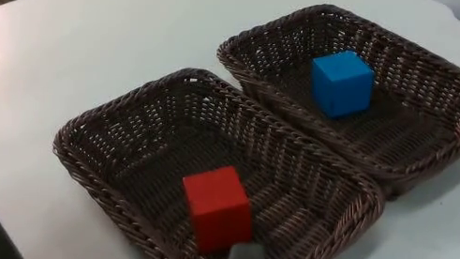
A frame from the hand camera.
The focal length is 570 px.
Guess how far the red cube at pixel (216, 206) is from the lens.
About 481 millimeters.
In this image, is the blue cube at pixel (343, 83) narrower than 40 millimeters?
no
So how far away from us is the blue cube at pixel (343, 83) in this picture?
Estimated at 613 millimeters.
